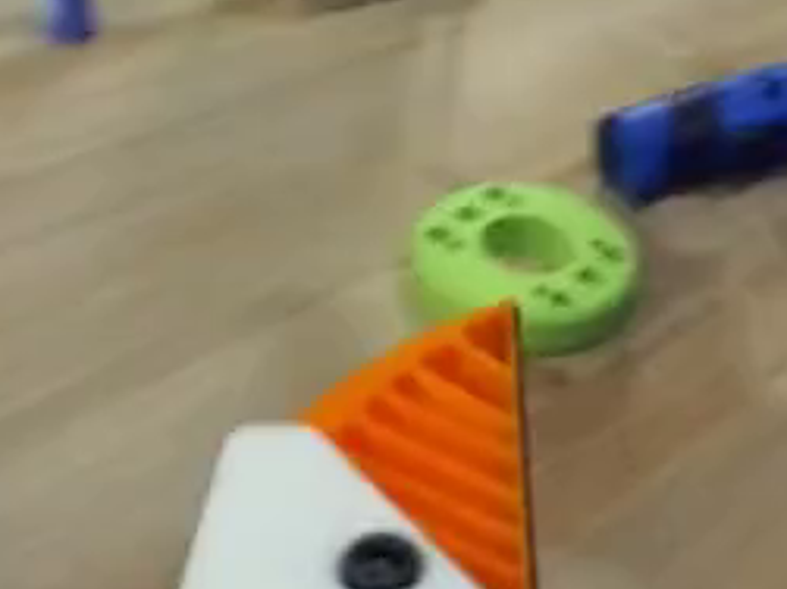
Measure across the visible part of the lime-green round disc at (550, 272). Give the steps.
Physical span ≈ 8.9 cm
Edges: (416, 228), (630, 299)
Span in pixels = √((630 - 416)² + (299 - 228)²) = 225 px
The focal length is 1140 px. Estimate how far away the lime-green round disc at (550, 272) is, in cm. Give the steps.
Depth = focal length × physical span / span in pixels = 1140 × 8.9 / 225 = 45.1 cm
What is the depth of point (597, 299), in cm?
43.1
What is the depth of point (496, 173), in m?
0.52
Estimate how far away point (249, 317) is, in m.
0.43
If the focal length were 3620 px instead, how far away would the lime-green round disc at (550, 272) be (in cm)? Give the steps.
Depth = focal length × physical span / span in pixels = 3620 × 8.9 / 225 = 143.2 cm
